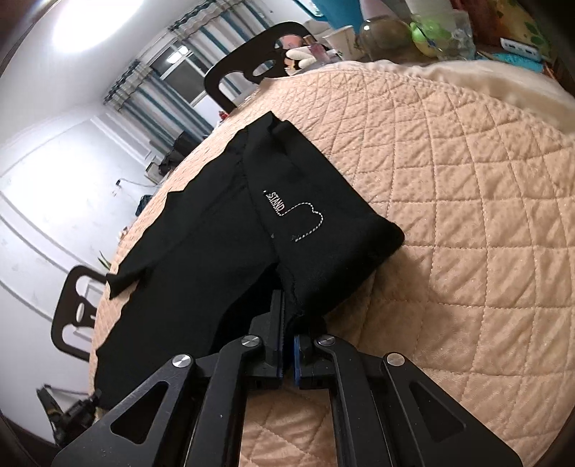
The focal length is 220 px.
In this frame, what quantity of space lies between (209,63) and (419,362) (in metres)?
4.573

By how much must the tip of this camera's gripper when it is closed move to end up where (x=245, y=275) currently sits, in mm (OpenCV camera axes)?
(-30, -12, 28)

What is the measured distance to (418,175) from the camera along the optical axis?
11.9 centimetres

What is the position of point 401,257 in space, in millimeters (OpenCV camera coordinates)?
(60, 8, 104)

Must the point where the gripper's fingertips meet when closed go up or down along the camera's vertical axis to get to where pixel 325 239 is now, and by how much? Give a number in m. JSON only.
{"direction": "up", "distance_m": 0.038}

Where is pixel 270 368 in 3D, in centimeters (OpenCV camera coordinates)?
(-0.5, 4.4, 6.9)

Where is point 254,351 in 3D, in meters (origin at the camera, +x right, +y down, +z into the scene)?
(-0.011, 0.040, 0.074)

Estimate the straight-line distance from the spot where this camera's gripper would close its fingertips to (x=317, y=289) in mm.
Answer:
38

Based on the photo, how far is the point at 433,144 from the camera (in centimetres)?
12.1

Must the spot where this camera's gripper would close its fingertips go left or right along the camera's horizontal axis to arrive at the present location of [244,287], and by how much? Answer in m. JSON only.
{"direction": "left", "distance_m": 0.030}

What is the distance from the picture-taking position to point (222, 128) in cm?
53.7

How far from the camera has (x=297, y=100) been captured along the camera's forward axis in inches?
12.45

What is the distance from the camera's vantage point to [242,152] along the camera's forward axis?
281mm

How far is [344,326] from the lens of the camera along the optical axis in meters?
0.104

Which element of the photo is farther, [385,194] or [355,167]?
[355,167]

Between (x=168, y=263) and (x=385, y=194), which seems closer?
(x=385, y=194)

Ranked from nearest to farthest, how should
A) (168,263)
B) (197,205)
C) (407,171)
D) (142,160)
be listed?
(407,171), (168,263), (197,205), (142,160)

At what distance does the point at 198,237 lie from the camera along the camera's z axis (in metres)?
0.229

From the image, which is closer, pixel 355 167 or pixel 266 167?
pixel 355 167

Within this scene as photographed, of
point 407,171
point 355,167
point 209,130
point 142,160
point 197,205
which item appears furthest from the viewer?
point 209,130

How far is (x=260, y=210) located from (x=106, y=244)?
2248 millimetres

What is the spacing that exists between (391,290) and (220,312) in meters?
0.119

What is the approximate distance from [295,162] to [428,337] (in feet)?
0.556

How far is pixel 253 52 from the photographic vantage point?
49.9 centimetres

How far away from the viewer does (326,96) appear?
0.848 ft

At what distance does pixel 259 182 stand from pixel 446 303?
0.576 ft

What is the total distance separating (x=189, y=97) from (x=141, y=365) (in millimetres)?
4471
